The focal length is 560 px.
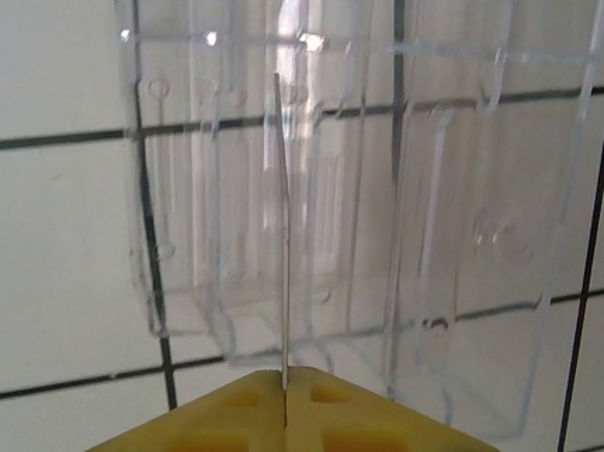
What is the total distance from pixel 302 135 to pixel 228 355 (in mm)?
98

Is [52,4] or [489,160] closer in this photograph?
[52,4]

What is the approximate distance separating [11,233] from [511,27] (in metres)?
0.20

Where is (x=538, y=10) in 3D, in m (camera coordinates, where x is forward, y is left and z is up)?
(0.218, -0.093, 0.085)

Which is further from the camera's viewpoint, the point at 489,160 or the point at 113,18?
the point at 489,160

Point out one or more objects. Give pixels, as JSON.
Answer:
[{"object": "pale credit card", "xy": [287, 273]}, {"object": "clear plastic tray", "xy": [384, 132]}]

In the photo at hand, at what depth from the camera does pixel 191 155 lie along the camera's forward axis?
0.659ft

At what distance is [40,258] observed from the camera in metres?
0.20

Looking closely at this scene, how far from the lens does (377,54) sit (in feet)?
0.68

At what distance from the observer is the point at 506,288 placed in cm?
26.4

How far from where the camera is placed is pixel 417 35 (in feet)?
0.68

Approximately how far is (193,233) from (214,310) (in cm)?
3.5

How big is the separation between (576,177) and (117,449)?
0.789ft

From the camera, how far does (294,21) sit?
7.62 inches

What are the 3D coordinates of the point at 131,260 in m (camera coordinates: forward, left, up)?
(0.209, 0.065, -0.013)

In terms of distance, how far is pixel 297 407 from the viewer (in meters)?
0.08

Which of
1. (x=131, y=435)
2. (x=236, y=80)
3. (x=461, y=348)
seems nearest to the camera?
(x=131, y=435)

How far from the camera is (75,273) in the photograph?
0.20m
